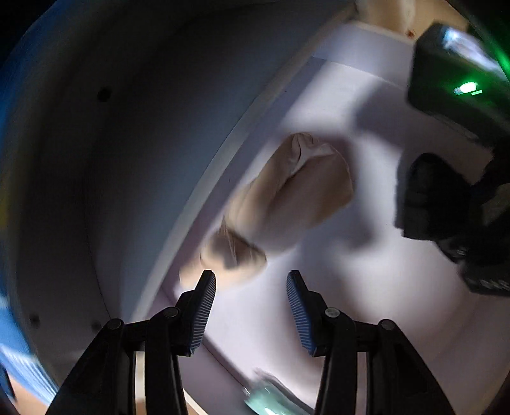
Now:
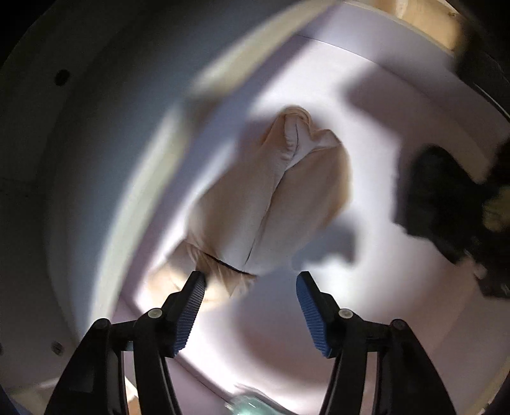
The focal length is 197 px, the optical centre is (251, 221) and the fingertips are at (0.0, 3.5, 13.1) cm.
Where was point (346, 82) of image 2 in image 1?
[357, 100]
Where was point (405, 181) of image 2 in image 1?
[404, 188]
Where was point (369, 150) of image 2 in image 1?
[374, 162]
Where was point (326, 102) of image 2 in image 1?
[338, 120]
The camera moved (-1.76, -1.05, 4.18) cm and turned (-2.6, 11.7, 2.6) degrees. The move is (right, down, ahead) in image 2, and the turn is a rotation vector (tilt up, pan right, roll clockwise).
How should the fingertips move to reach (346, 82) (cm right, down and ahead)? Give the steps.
Match in image 1: (357, 100)
Lens distortion: noticeable, but triangulation still works here
Without the rotation = (357, 100) rotated by (2.6, -11.7, -2.6) degrees = (307, 94)
Shift in x = 307 − 346 = -39 px
Pixels from centre = 307 − 251 = 56 px
Depth = (focal length × move right − pixels from centre × move ahead) ÷ shift = (197 × (-1.76) − 56 × 4.18) ÷ (-39) = (-346.72 − 234.08) ÷ (-39) = -580.8 ÷ (-39) = 14.9 cm
Right of the camera ≈ 9.9 cm
Down from the camera ≈ -14.5 cm
Offset = (right, down, depth) − fingertips = (9.9, -14.5, 14.9) − (0.0, 3.5, 13.1) = (9.9, -18.0, 1.8) cm
Would closing now pinch that exact spot? no
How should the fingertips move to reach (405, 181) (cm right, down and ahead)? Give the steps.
Match in image 1: (404, 188)
Lens distortion: noticeable, but triangulation still works here
Without the rotation = (404, 188) rotated by (2.6, -11.7, -2.6) degrees = (347, 178)
Shift in x = 347 − 405 = -58 px
Pixels from centre = 347 − 251 = 96 px
Depth = (focal length × move right − pixels from centre × move ahead) ÷ shift = (197 × (-1.76) − 96 × 4.18) ÷ (-58) = (-346.72 − 401.28) ÷ (-58) = -748 ÷ (-58) = 12.9 cm
Right of the camera ≈ 13.4 cm
Down from the camera ≈ -3.4 cm
Offset = (right, down, depth) − fingertips = (13.4, -3.4, 12.9) − (0.0, 3.5, 13.1) = (13.4, -6.9, -0.2) cm
Would closing now pinch that exact spot? no
